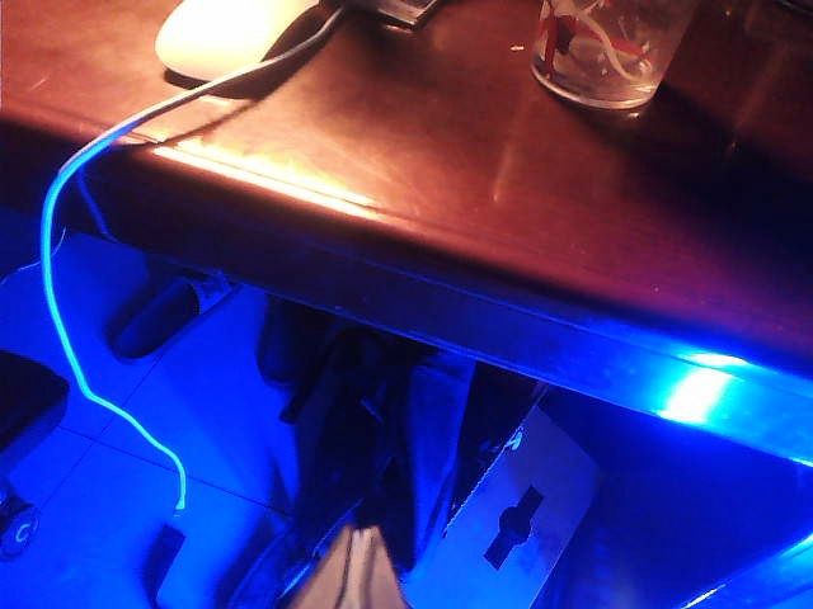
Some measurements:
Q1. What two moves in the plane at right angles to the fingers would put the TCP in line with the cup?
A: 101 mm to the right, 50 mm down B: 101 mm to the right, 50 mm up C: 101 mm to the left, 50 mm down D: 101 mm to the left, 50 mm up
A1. B

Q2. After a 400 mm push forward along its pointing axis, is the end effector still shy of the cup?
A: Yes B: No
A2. B

